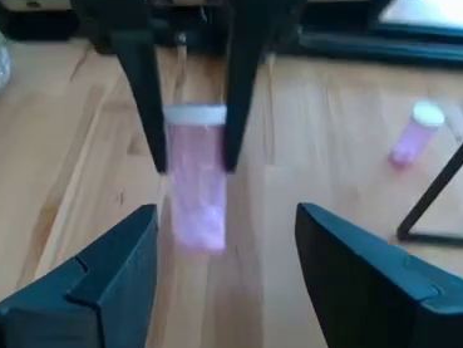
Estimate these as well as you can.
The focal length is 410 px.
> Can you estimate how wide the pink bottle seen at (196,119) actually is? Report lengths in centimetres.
2.4 cm
